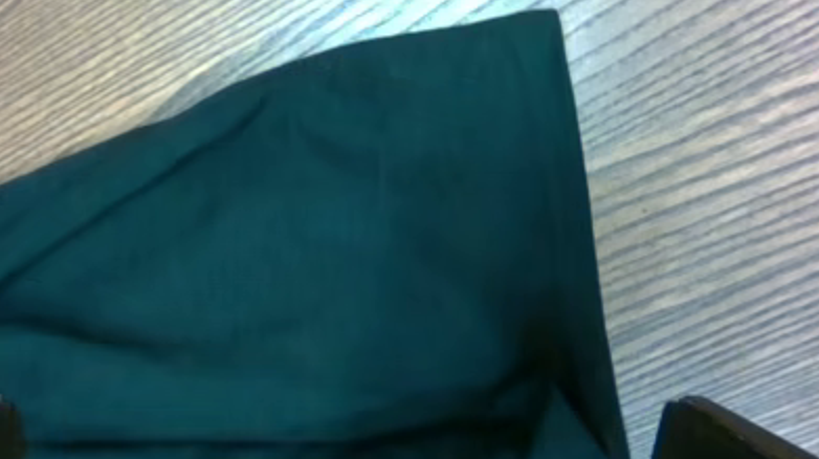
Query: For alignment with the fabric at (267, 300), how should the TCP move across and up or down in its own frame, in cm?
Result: left 3.5, down 11.7
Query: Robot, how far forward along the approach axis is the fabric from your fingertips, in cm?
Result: 20.3
